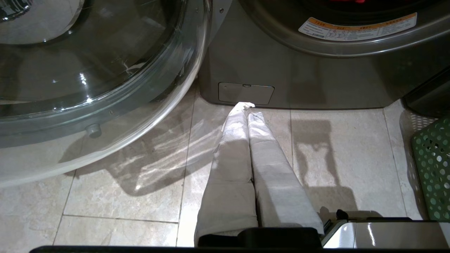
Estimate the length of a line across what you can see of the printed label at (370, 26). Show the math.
Actual size ~ 24.5 cm
Opposite edges: (298, 30), (414, 25)
Size in pixels = sqrt((414 - 298)**2 + (30 - 25)**2) = 116 px
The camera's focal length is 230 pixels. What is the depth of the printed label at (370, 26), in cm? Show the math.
Distance = focal length * actual size / size in pixels = 230 * 24.5 / 116 = 48.6 cm
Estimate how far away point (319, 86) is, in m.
0.661
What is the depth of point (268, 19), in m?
0.479
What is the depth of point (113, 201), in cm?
68.4
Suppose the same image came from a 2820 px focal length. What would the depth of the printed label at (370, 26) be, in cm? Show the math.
Distance = focal length * actual size / size in pixels = 2820 * 24.5 / 116 = 595.6 cm
